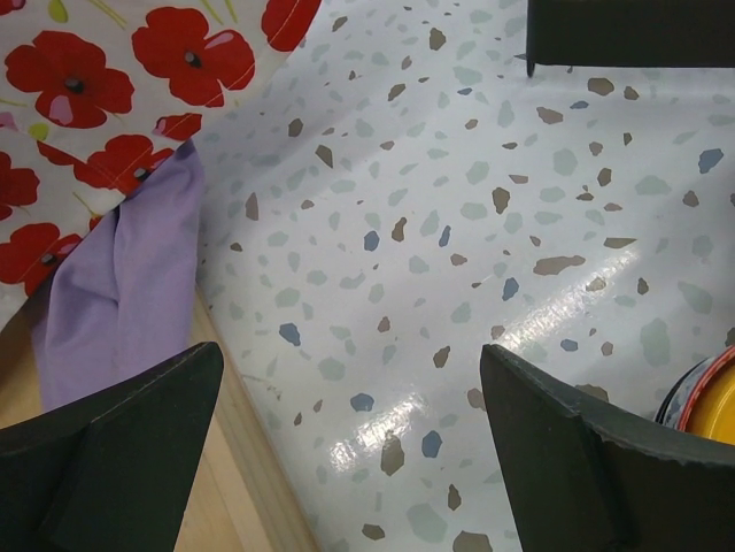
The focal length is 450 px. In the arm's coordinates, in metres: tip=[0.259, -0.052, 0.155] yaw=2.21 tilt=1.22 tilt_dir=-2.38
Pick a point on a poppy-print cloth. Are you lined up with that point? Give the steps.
Poppy-print cloth: at (110, 81)
Spot straight below the gripper: (433, 398)
Error right in the image ≈ -0.159 m
Error up in the image ≈ 0.172 m
Image right, in the arm's axes = (cos(yaw), sin(yaw)) = (cos(2.21), sin(2.21)) = (-0.597, 0.803)
Image up, in the arm's axes = (-sin(yaw), cos(yaw)) = (-0.803, -0.597)
Move = error right × image right + error up × image up = -0.159 × (-0.597, 0.803) + 0.172 × (-0.803, -0.597) = (-0.043, -0.230) m
Goal = tip + move = (0.259, -0.052) + (-0.043, -0.230) = (0.216, -0.282) m
Length of the move = √((-0.043)² + (-0.230)²) = 0.234 m
Lined up (within 0.02 m)? 0.234 ≥ 0.02, so no
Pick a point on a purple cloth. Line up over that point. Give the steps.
Purple cloth: at (103, 332)
Spot straight below the gripper: (433, 398)
Error right in the image ≈ -0.236 m
Error up in the image ≈ 0.048 m
Image right, in the arm's axes = (cos(yaw), sin(yaw)) = (cos(2.21), sin(2.21)) = (-0.597, 0.803)
Image up, in the arm's axes = (-sin(yaw), cos(yaw)) = (-0.803, -0.597)
Move = error right × image right + error up × image up = -0.236 × (-0.597, 0.803) + 0.048 × (-0.803, -0.597) = (0.102, -0.218) m
Goal = tip + move = (0.259, -0.052) + (0.102, -0.218) = (0.361, -0.270) m
Length of the move = √(0.102² + (-0.218)²) = 0.241 m
Lined up before moving (within 0.02 m)? 0.241 ≥ 0.02, so no
